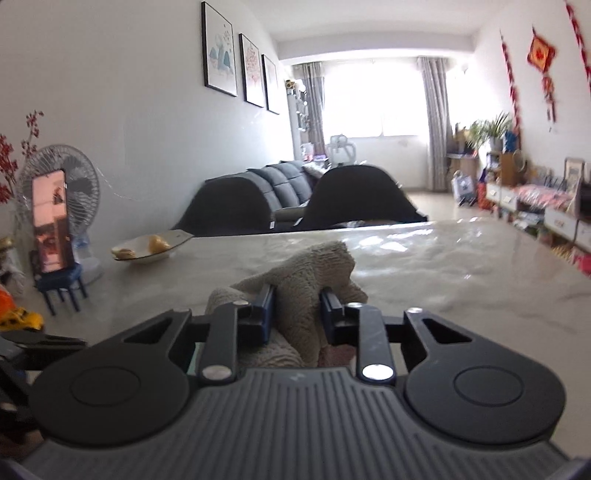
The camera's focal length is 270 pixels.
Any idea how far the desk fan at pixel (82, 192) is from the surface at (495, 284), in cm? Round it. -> Somewhere around 65 cm.
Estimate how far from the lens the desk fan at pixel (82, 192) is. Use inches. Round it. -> Its depth is about 15 in.
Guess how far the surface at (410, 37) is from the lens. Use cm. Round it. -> That's 289 cm.
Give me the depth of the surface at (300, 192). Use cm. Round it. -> 284 cm, roughly.
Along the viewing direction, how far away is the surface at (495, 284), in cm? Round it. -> Close to 26 cm.
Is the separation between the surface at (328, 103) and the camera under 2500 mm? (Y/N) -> N
